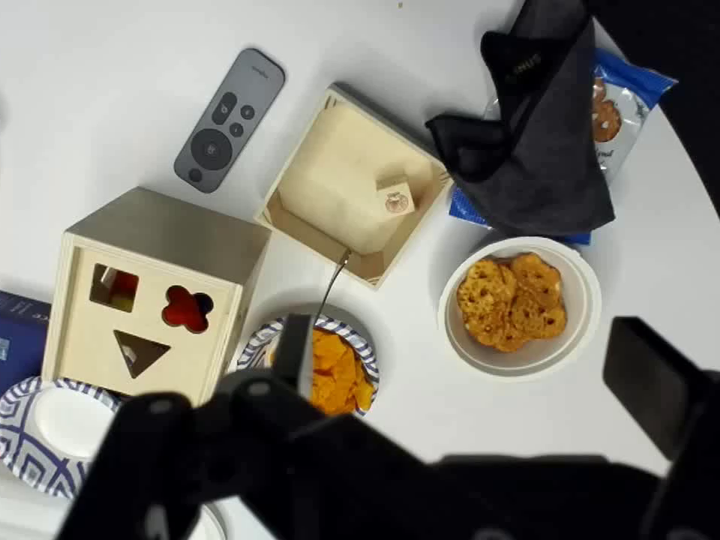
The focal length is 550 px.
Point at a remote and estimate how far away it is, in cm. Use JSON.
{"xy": [244, 98], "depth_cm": 50.1}
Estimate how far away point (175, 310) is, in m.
0.457
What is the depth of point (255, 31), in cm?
48.4
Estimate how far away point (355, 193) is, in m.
0.535
